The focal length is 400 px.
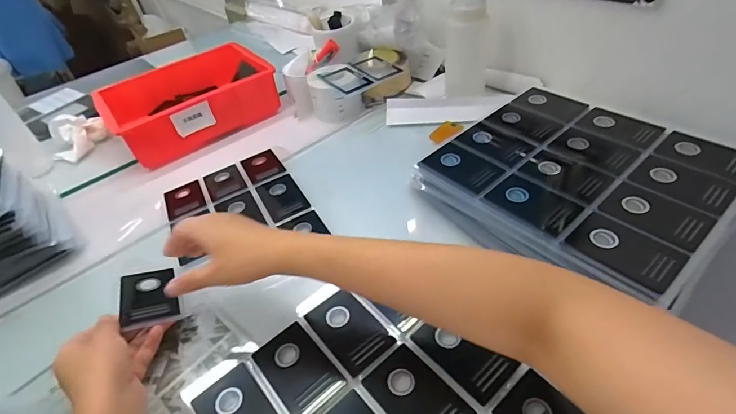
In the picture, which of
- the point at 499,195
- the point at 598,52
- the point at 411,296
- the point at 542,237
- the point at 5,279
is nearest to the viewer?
the point at 411,296

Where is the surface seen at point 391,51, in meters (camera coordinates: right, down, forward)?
(0.046, -0.309, 0.793)

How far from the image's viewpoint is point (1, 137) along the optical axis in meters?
0.655

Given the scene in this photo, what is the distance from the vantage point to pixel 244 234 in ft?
1.164

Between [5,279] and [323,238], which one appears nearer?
[323,238]

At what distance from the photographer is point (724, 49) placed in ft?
1.420

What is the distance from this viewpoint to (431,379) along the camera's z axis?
0.368 metres

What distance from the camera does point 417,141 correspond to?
0.663 metres

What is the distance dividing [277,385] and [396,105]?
507mm

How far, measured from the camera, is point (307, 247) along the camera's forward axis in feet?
1.133

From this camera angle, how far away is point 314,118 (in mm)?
758

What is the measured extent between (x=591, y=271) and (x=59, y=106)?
1092 mm

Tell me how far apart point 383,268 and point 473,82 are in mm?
493

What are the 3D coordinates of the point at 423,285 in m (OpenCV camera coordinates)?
(0.044, 0.062, 0.319)

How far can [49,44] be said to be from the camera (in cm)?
210.8

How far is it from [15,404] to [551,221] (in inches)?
22.48

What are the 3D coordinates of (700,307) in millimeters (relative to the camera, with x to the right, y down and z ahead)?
(620, 187, 747)

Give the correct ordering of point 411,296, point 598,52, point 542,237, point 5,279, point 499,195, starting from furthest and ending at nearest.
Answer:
point 598,52 → point 5,279 → point 499,195 → point 542,237 → point 411,296

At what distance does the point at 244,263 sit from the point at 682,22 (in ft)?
1.929

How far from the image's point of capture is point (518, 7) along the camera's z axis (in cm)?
69.6

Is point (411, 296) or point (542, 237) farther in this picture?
point (542, 237)

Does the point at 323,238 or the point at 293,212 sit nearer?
the point at 323,238

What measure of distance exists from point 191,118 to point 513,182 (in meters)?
0.539
